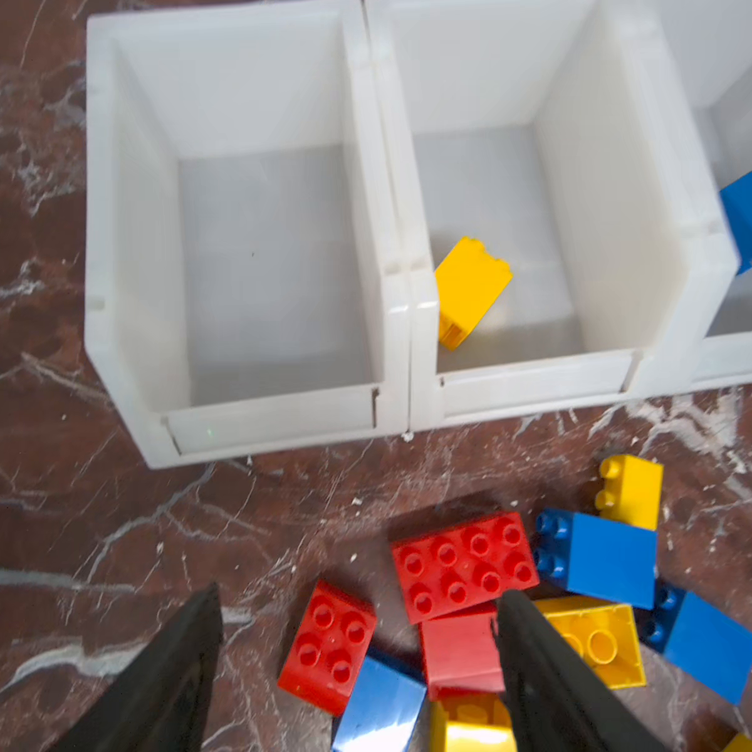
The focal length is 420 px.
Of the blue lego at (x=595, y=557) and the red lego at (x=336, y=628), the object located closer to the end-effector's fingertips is the red lego.
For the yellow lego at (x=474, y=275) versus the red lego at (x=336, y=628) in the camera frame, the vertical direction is up.
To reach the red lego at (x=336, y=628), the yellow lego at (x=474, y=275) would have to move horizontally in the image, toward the left.
